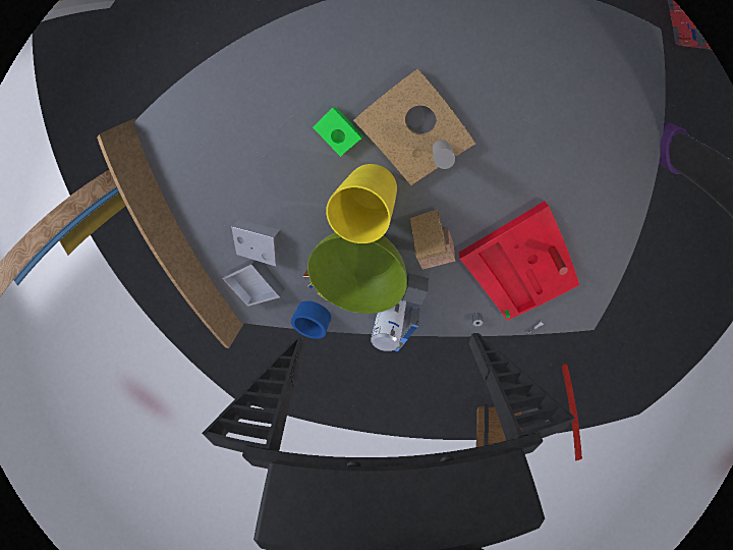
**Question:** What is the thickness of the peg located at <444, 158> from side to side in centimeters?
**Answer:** ~3 cm

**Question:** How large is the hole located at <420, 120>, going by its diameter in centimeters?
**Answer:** ~4 cm

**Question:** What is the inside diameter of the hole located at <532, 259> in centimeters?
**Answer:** ~2 cm

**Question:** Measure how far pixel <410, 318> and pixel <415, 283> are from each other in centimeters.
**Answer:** ~9 cm

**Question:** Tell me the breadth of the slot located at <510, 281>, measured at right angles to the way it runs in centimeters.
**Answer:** ~4 cm

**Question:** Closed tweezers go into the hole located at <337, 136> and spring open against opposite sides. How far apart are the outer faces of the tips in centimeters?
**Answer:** ~2 cm

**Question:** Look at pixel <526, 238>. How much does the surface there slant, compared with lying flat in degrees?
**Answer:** ~0 degrees

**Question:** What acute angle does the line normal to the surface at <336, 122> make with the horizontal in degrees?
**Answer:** ~89 degrees

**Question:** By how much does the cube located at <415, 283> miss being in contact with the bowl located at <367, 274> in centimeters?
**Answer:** ~2 cm

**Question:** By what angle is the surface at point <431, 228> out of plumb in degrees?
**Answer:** ~31 degrees

